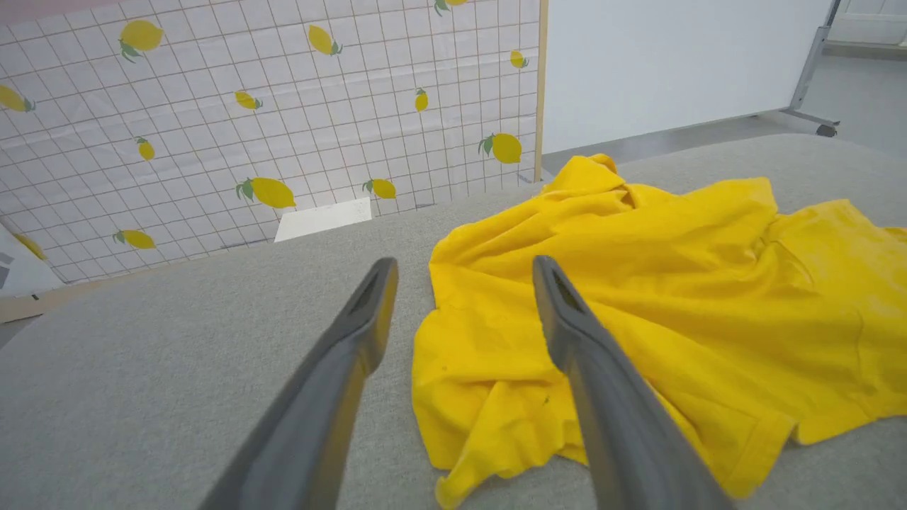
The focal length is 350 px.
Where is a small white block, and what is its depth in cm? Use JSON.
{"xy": [322, 219], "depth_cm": 81.6}
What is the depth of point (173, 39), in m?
0.60
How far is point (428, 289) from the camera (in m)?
0.27
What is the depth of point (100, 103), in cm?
62.6
